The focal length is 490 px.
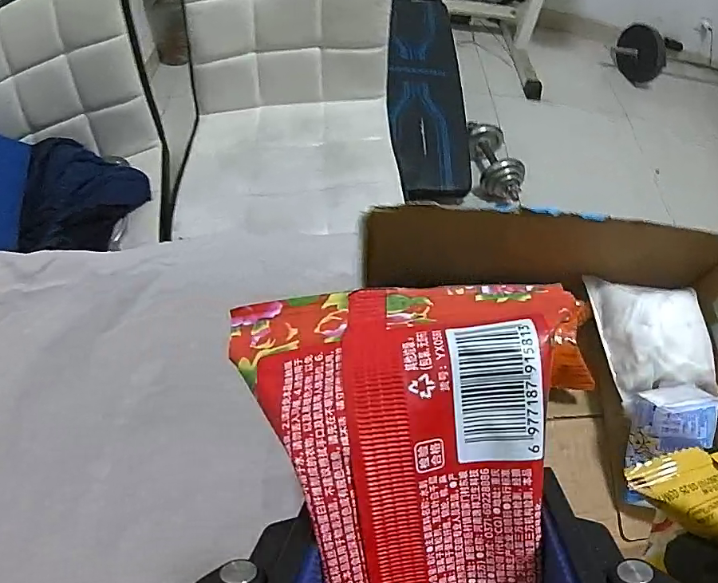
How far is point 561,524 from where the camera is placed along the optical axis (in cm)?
8.1

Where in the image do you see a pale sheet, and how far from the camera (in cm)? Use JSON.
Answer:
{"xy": [31, 415], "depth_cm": 37.1}

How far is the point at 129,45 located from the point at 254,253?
0.624 m

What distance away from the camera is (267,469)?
360 millimetres

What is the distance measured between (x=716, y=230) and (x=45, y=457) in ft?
6.420

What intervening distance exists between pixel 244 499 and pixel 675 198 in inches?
69.11

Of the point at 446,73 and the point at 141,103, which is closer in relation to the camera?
the point at 141,103

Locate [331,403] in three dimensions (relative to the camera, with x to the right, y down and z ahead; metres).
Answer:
(-0.006, 0.022, 0.093)

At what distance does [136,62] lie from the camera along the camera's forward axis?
2.590ft

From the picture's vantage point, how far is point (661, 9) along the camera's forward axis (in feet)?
5.698

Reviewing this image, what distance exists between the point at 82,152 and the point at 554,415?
0.940m

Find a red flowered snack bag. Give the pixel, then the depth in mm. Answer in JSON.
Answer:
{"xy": [422, 447], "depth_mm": 89}

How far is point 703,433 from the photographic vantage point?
0.295m

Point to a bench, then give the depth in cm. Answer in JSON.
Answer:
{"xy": [426, 104], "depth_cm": 140.8}

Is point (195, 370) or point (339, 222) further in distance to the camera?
point (339, 222)

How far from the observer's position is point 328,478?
0.090m

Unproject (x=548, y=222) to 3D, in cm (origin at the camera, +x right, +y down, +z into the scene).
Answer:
(13.7, -5.3, 33.9)

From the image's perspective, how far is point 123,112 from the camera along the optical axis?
33.78 inches

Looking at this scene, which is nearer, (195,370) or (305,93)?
(195,370)

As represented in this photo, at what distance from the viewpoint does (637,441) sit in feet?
1.065
